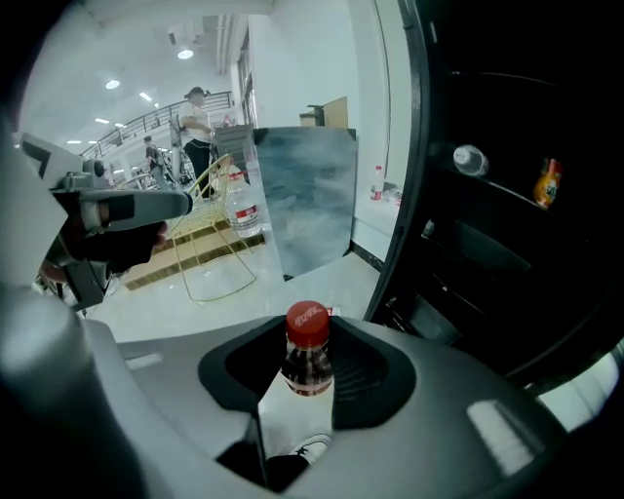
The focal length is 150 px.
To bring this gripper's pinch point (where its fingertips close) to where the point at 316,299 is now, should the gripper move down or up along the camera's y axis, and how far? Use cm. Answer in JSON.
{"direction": "down", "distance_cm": 26.1}

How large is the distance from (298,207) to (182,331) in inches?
38.74

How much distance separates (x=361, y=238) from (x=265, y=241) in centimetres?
78.8

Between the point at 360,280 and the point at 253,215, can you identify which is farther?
the point at 253,215

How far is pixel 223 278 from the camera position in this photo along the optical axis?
981 mm

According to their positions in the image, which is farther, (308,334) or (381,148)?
(381,148)

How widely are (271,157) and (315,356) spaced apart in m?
0.682

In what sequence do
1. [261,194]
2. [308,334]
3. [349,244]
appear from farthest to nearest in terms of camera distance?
[349,244], [261,194], [308,334]

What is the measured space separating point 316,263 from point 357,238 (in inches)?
13.49

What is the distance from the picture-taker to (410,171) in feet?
0.829

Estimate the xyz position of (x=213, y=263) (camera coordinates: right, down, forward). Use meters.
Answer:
(-0.815, 0.164, 1.120)

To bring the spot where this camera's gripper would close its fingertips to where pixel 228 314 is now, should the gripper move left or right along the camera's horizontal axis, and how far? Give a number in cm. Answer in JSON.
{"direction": "left", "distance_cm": 45.5}

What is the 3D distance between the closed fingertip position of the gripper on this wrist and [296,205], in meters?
0.668

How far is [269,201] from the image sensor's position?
0.648m

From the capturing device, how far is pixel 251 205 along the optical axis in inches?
44.08

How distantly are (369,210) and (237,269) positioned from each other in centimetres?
101.3

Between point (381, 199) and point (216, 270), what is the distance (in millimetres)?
1293

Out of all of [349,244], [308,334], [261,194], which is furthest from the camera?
[349,244]

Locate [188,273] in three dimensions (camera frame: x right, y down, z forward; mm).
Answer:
(-1017, 246, 1034)

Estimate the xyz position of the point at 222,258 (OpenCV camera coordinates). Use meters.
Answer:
(-0.743, 0.125, 1.165)

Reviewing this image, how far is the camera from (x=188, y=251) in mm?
1113

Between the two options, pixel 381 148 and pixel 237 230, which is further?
pixel 237 230

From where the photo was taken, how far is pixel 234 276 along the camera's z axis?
0.990 meters

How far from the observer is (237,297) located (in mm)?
838

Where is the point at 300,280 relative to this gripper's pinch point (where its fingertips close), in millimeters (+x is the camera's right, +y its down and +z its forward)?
(-46, 178, 825)

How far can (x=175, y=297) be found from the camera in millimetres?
823

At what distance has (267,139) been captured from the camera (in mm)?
529
